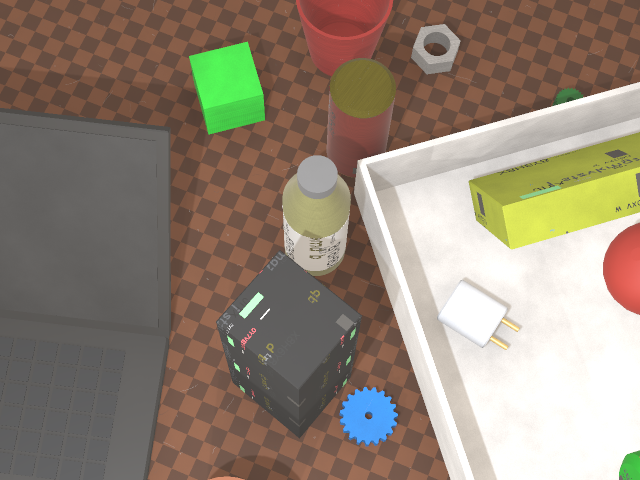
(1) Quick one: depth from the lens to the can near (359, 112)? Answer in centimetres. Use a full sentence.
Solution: From where the picture was taken, the can near (359, 112) is about 90.9 centimeters away.
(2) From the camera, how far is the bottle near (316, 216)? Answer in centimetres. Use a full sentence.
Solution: From the lens, the bottle near (316, 216) is about 88.0 centimeters away.
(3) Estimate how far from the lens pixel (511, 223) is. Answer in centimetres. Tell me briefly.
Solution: The distance between the lens and pixel (511, 223) is 92.9 centimeters.
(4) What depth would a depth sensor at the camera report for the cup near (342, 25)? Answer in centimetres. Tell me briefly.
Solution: The depth of the cup near (342, 25) is 108.0 centimeters.
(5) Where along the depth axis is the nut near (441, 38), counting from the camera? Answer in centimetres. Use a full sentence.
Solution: From the viewpoint of this photo, the nut near (441, 38) is 106.9 centimeters away.
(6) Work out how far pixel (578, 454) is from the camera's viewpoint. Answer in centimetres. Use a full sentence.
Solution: From the look of it, pixel (578, 454) is 95.4 centimeters from the camera.
